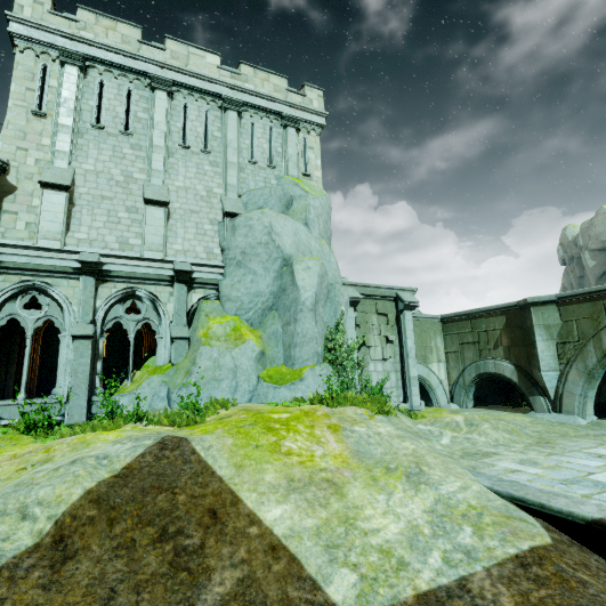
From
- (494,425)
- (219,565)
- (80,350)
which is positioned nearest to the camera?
(219,565)

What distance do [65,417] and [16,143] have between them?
9971mm

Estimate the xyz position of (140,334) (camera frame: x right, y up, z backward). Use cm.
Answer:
(-1098, -213, -2404)

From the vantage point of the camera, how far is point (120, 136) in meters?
14.5

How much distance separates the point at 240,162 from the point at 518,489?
51.4 ft

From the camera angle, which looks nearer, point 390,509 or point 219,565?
point 219,565

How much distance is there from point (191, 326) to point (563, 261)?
65.3 metres

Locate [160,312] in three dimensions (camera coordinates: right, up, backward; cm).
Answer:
(-554, -34, -1379)

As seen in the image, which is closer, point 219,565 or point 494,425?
point 219,565

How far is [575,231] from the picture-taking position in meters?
58.7

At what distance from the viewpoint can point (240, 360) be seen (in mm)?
12665

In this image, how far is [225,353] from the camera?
1259 centimetres

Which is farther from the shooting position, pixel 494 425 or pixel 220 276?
pixel 220 276

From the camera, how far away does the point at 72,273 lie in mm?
12369

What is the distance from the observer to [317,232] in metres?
16.6

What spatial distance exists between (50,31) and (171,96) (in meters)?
4.83

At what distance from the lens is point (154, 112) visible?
15090 millimetres

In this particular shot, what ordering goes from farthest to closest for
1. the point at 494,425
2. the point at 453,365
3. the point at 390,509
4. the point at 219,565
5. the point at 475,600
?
the point at 453,365, the point at 494,425, the point at 390,509, the point at 219,565, the point at 475,600

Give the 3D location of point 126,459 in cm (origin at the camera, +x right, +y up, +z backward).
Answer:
(-330, -289, -664)

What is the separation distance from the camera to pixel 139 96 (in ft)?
49.7

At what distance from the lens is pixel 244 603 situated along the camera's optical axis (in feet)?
14.9

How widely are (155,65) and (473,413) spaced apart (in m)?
20.8

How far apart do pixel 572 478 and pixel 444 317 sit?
13.3 metres
